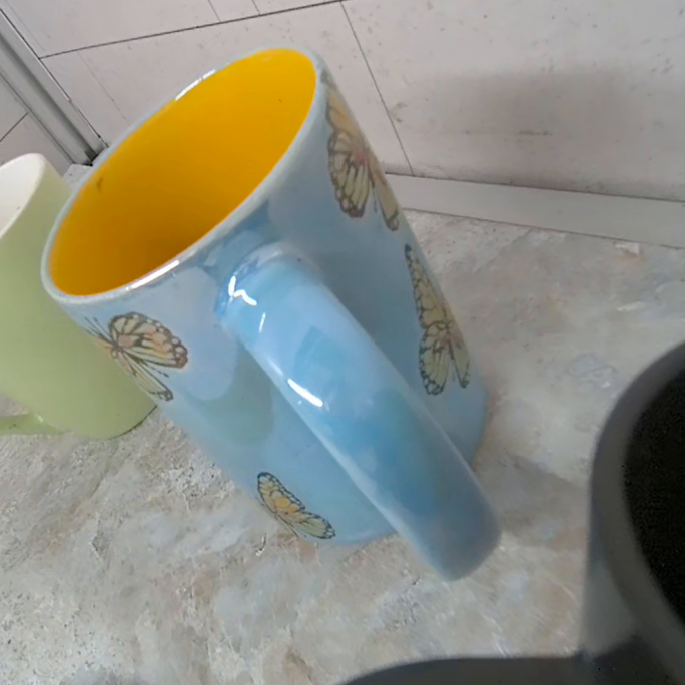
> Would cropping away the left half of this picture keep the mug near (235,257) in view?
no
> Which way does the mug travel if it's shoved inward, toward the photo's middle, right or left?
right
